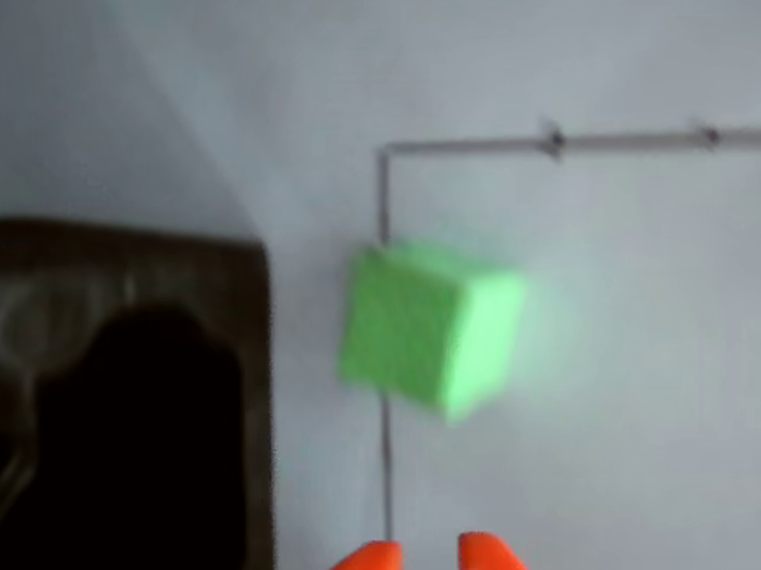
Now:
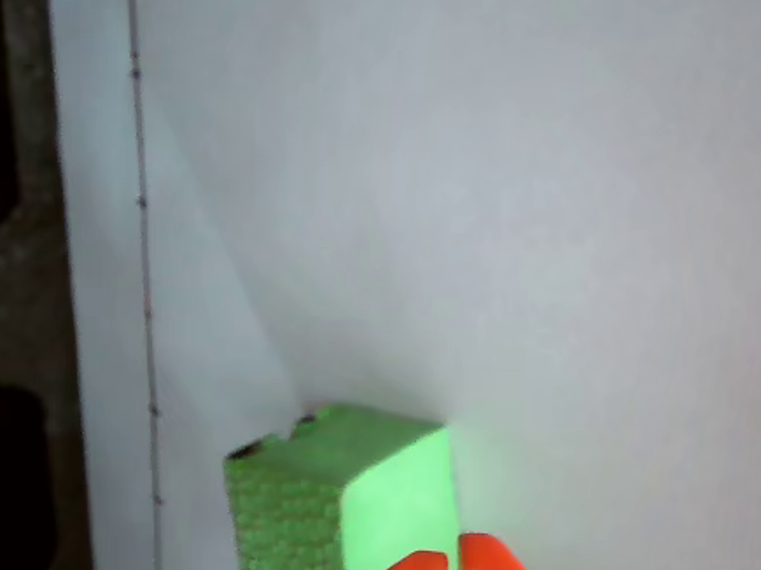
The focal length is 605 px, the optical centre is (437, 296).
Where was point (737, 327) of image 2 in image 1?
out of view
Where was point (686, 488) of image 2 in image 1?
out of view
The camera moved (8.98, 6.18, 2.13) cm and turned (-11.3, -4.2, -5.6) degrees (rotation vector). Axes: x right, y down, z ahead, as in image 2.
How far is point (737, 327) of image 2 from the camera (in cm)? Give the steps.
Same point in image 1: out of view, so can't triangulate
Depth ≈ 10.2 cm
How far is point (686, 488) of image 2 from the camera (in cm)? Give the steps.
Same point in image 1: out of view, so can't triangulate
Depth ≈ 11.3 cm
